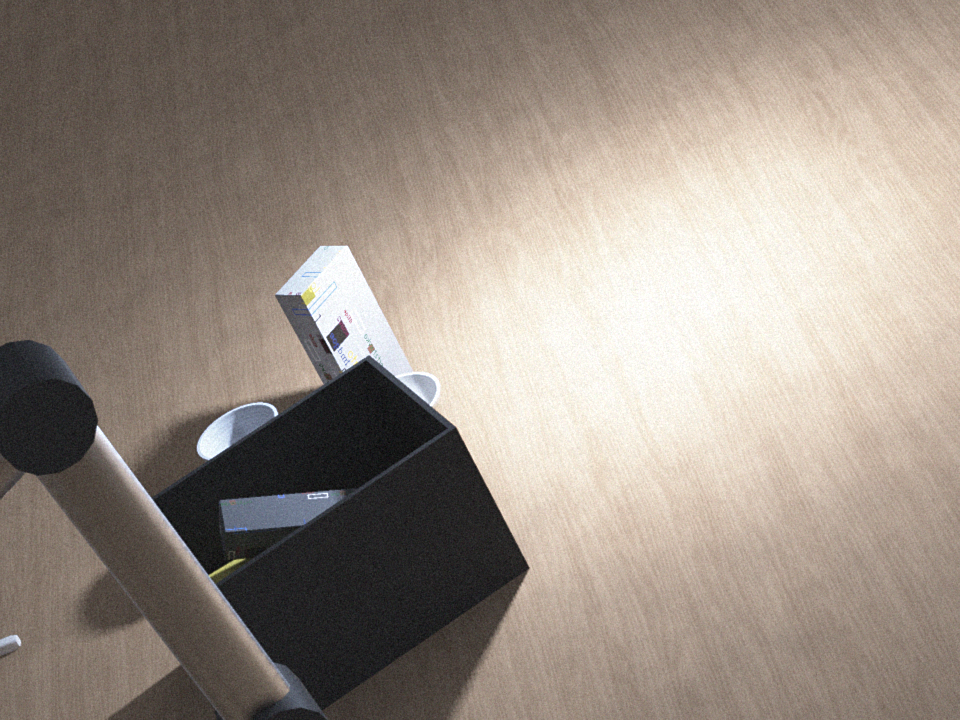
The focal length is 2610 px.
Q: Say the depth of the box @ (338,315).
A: 8.8 feet
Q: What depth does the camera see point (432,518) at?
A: 7.7 feet
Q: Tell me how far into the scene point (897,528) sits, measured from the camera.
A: 7.3 feet
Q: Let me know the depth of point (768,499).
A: 7.7 feet
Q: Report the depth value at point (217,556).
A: 8.1 feet
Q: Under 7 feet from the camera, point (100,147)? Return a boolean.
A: False
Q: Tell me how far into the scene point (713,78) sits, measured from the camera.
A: 10.0 feet
